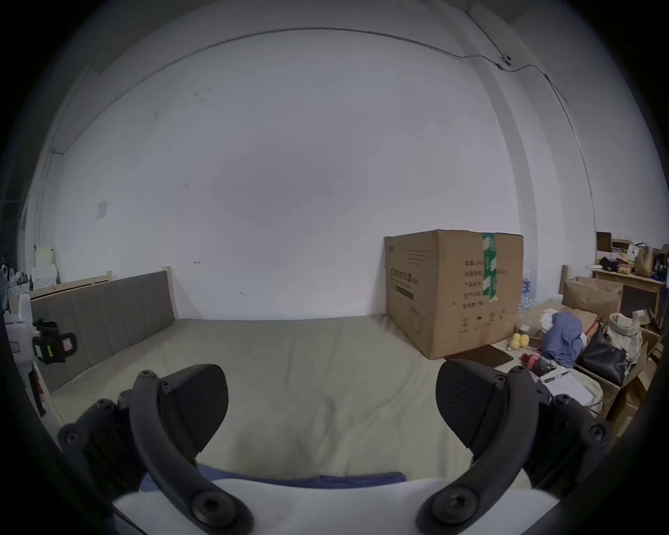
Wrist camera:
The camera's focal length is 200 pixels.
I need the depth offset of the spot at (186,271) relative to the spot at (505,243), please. Approximately 19.3 in.
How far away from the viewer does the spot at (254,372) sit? Approximately 24.2 in.
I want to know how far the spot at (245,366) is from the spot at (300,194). Approximately 38.2 in.
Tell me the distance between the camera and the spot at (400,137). Approximately 45.1 in.
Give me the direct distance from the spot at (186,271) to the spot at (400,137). Approximately 69.2 in.
